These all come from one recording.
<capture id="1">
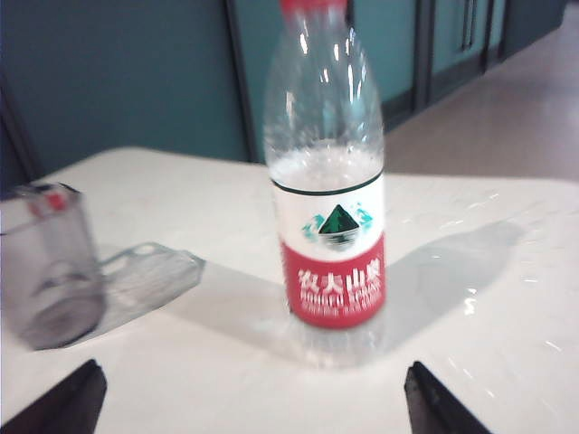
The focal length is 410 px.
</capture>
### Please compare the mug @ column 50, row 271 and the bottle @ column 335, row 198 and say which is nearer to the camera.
bottle

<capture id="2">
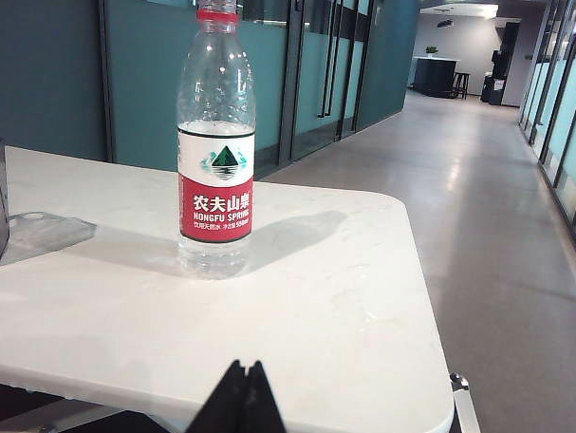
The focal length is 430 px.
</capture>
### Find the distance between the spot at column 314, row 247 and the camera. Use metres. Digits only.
0.465

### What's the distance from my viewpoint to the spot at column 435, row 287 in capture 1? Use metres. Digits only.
0.326

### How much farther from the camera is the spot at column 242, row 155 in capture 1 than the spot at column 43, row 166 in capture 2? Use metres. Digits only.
1.559

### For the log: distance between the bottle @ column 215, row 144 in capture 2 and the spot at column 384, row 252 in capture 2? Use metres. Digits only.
0.229

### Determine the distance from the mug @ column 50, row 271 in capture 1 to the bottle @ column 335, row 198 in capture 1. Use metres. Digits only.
0.207

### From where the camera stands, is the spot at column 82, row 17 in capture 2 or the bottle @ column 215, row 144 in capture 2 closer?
bottle @ column 215, row 144 in capture 2

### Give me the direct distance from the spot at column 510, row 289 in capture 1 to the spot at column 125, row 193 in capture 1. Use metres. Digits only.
0.471

